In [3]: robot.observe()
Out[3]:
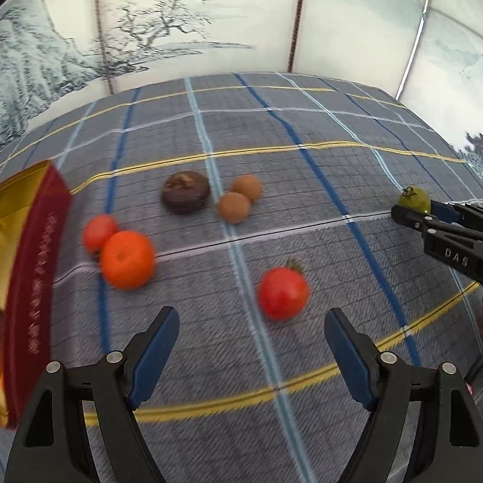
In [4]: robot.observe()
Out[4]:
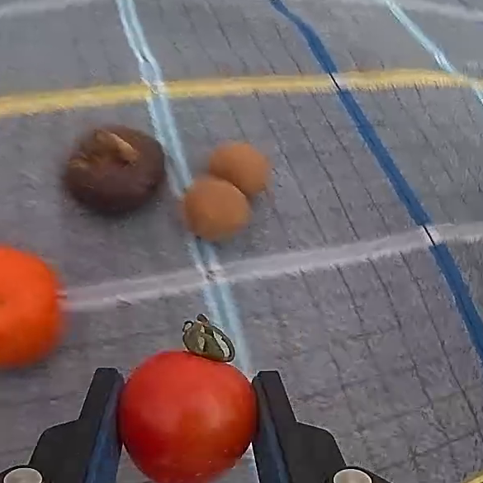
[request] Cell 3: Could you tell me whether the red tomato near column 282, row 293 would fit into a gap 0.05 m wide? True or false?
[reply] True
